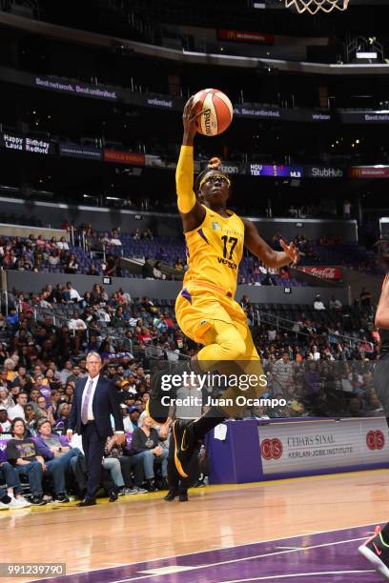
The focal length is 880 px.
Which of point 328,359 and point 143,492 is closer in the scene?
point 143,492

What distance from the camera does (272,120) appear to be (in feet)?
138

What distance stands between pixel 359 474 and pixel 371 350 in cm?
1137

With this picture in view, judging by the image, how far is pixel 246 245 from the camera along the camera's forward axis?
735 cm

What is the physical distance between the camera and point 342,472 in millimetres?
17922

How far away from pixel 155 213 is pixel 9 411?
2586 centimetres

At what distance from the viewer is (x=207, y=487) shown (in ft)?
51.0

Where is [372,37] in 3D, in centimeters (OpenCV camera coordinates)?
(921, -1317, 4541)

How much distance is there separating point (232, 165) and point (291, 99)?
279 inches

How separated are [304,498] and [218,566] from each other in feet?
19.9

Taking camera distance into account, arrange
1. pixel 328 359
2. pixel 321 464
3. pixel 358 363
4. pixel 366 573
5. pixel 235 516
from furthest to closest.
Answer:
pixel 328 359
pixel 358 363
pixel 321 464
pixel 235 516
pixel 366 573

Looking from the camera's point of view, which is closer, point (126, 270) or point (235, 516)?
point (235, 516)

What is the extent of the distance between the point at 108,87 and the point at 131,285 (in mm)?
11647

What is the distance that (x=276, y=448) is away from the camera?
660 inches

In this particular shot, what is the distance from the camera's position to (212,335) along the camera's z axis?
6.44 m

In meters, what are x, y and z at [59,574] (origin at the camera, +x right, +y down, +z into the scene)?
(-1.01, 2.12, 6.56)

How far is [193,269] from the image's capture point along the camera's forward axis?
6742 mm

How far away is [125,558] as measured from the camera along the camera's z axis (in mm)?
7340

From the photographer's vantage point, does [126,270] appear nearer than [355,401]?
No

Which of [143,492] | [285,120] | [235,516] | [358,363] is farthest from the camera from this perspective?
[285,120]

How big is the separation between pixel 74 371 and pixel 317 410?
5.22 m

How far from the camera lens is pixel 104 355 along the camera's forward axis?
853 inches

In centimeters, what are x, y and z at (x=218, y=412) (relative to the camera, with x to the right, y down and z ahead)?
(18, 91, 664)
